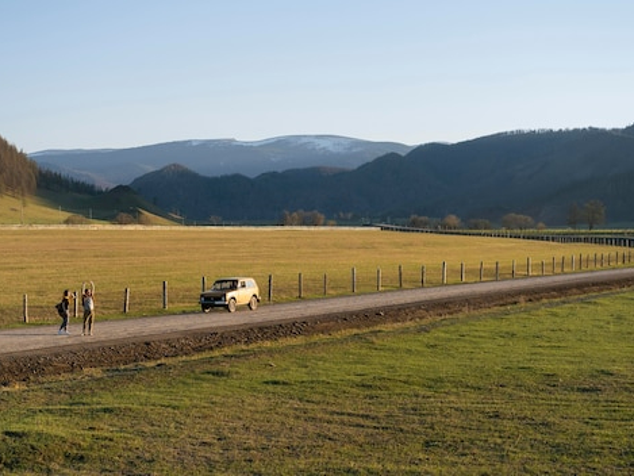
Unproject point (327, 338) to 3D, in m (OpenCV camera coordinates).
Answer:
(0.35, 3.26, 29.91)

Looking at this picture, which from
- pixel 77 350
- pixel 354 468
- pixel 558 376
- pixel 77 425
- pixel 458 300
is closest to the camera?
pixel 354 468

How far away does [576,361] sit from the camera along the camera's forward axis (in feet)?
80.7

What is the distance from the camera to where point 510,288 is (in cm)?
5405

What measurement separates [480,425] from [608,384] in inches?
220

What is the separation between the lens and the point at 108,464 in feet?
46.9

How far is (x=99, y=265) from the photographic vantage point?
2706 inches

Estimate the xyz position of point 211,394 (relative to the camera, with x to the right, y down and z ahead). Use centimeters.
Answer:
(-226, 334, 1973)

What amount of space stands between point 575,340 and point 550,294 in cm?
2090

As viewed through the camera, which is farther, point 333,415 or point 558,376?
point 558,376

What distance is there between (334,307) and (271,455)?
88.3ft

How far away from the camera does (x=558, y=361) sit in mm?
24609

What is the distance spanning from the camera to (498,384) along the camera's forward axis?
2102 centimetres

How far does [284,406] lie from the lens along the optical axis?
18.5 m

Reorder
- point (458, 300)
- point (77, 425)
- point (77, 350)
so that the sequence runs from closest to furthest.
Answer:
point (77, 425) → point (77, 350) → point (458, 300)

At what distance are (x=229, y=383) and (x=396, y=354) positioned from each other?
21.0 ft

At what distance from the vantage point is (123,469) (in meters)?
13.9

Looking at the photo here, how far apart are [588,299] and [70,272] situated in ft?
111

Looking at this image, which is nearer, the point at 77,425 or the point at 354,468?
the point at 354,468

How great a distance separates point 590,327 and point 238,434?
65.8 ft

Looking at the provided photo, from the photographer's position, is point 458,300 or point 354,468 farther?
point 458,300

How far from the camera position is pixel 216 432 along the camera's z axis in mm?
16281

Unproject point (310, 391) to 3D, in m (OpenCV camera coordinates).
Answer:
(-0.15, 3.35, 20.14)
